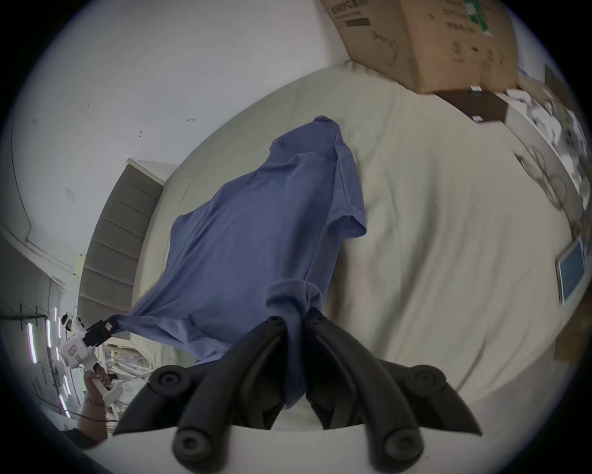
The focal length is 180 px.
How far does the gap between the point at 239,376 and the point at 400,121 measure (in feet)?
1.41

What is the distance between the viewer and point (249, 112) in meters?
0.70

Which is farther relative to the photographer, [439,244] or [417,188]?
[417,188]

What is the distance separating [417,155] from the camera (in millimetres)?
225

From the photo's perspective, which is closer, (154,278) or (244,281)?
(244,281)

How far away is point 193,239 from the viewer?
410mm

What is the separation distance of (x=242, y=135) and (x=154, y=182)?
0.99 m

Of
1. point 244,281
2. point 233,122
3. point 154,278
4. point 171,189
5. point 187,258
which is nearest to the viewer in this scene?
point 244,281

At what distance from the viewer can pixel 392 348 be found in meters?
0.16

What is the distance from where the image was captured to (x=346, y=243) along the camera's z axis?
0.23 m

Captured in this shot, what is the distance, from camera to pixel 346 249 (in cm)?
23.1

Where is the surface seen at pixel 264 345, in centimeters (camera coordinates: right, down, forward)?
(-1.4, 4.8, 6.8)

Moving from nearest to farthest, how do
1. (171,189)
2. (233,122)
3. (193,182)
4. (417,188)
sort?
(417,188) → (193,182) → (233,122) → (171,189)

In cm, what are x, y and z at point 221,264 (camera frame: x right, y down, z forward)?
(-14.4, 5.2, 31.9)

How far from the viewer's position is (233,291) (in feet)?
0.91

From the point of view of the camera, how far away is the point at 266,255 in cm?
26.9

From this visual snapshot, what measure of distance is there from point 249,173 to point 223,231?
147 millimetres

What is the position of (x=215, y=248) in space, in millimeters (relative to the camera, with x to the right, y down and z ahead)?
(-172, 24, 348)

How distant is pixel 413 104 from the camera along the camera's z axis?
0.874ft

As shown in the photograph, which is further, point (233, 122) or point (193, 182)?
point (233, 122)

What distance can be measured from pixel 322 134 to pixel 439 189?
23.6 centimetres

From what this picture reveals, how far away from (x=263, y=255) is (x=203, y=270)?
0.572ft

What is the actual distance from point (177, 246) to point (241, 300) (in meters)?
0.36
